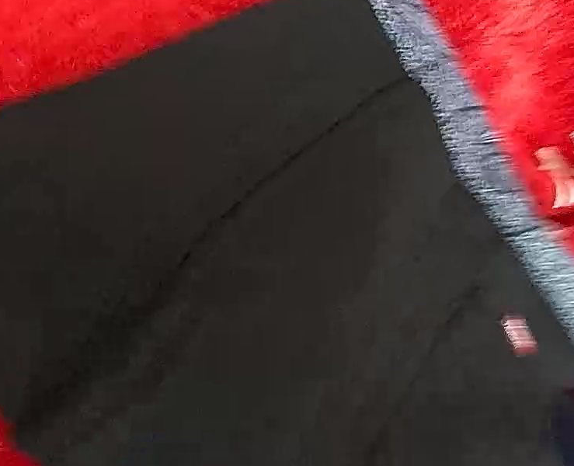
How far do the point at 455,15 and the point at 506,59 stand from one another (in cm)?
3.4

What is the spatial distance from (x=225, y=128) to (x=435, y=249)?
8.5 centimetres

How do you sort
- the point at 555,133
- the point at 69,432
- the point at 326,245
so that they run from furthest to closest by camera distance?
the point at 555,133 → the point at 326,245 → the point at 69,432

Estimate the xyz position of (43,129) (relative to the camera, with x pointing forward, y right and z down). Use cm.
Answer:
(11.7, -6.7, -2.8)

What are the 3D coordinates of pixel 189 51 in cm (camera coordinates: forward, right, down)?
(13.9, -3.2, -5.6)

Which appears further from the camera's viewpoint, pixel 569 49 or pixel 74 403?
pixel 569 49

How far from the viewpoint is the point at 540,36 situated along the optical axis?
192 mm

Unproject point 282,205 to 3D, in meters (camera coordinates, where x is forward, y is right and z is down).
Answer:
(0.143, -0.001, -0.008)

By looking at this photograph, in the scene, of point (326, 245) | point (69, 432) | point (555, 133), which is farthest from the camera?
point (555, 133)

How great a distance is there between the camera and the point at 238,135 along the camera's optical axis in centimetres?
14.1

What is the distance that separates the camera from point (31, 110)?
11.7 centimetres

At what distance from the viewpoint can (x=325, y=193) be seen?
0.492ft

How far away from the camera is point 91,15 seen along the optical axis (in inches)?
5.23

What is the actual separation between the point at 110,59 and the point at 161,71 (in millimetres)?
18

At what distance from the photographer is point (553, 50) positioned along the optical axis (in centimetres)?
19.5

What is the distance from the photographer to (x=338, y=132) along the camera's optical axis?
0.157 m

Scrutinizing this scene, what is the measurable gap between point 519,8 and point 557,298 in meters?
0.137

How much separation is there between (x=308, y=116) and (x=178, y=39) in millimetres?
50

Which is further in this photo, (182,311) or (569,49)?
(569,49)

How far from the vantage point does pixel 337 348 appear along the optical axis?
0.141 m

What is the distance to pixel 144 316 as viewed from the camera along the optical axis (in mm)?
119

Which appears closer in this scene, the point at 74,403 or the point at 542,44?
the point at 74,403

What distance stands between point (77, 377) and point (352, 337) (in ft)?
0.268
